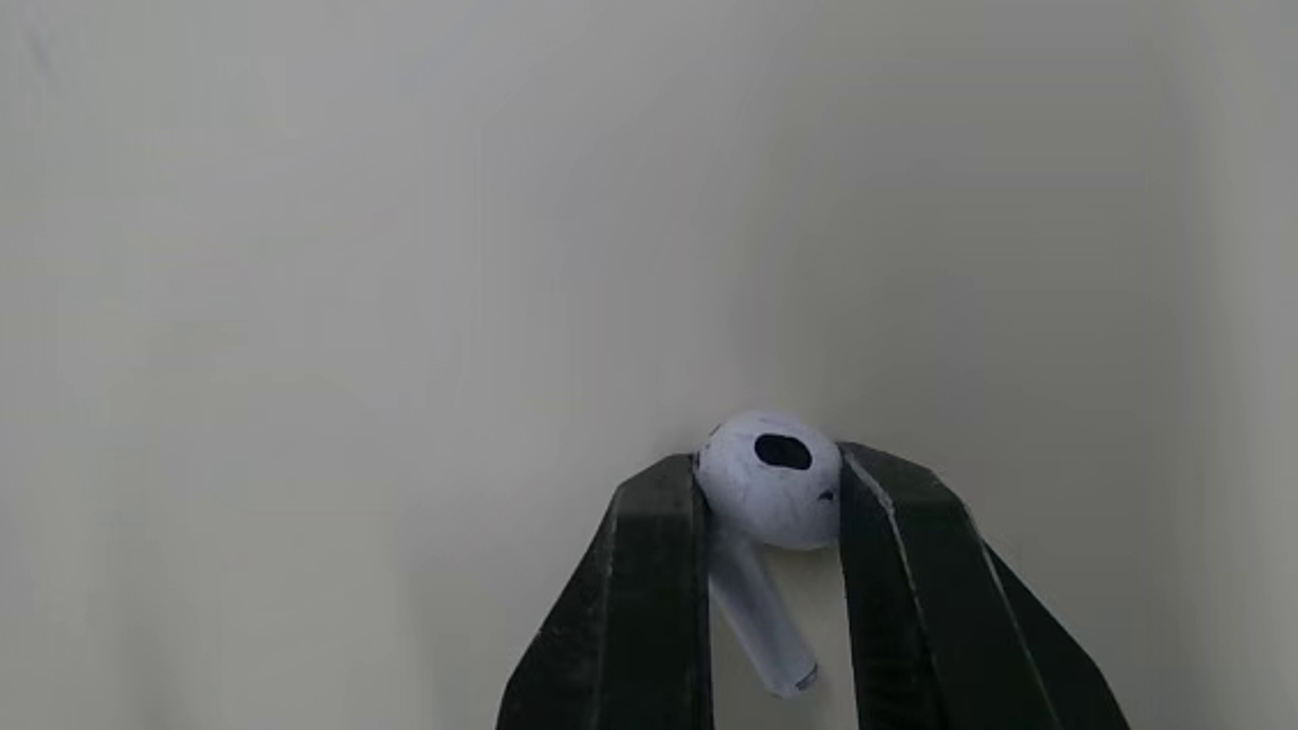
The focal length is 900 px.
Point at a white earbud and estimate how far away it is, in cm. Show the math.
Pixel: (765, 466)
Edges: (759, 674), (770, 412)
Apparent span = √((770 − 759)² + (674 − 412)²) = 262 px
True span ≈ 2.9 cm
Depth = focal length × true span / apparent span = 900 × 2.9 / 262 = 10.0 cm
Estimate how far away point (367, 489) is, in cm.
10.3
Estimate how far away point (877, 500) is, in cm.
8.0
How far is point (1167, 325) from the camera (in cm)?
10.3
